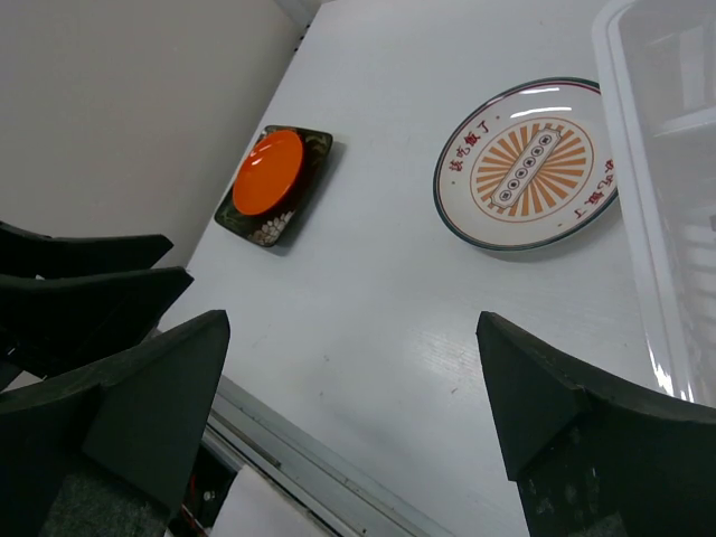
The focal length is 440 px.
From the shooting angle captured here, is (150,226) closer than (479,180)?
No

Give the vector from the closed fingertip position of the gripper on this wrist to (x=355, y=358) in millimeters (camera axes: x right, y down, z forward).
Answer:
(-8, 84, 339)

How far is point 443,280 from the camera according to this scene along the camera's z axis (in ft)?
1.519

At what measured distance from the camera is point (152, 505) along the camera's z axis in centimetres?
9.9

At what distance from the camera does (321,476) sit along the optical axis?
0.456 meters

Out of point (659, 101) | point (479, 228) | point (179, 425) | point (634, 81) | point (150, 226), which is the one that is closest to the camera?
point (179, 425)

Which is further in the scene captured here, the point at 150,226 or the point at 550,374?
the point at 150,226

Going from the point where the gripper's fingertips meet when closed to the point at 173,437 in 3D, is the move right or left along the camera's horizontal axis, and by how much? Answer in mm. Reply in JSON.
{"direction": "left", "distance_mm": 43}

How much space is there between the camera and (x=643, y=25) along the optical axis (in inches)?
11.71

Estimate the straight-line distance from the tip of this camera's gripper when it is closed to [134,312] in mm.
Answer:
172

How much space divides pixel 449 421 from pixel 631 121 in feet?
0.925

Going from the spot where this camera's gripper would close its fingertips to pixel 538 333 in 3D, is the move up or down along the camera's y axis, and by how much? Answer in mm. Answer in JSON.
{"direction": "down", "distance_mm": 41}

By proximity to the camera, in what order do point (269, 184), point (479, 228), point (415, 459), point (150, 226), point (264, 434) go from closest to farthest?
1. point (415, 459)
2. point (479, 228)
3. point (264, 434)
4. point (269, 184)
5. point (150, 226)

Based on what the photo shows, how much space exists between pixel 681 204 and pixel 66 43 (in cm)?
79.6

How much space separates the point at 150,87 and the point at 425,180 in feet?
1.682

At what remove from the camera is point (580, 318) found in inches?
14.61

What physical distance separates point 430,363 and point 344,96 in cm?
45.9

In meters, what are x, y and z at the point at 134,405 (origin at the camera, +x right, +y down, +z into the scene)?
(-0.049, 0.029, 0.091)

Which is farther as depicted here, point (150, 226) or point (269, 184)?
point (150, 226)

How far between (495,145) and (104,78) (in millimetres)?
604

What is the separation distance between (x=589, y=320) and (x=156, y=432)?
35.5cm

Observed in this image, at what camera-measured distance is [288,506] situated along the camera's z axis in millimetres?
455

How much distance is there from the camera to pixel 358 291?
1.716 ft

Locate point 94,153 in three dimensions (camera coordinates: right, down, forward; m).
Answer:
(-0.431, -0.176, 0.686)

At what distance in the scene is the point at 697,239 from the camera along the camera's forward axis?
0.339 meters

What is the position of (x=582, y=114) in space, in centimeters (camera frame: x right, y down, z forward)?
(21.9, -15.4, 44.4)

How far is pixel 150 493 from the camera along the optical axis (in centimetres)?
9.8
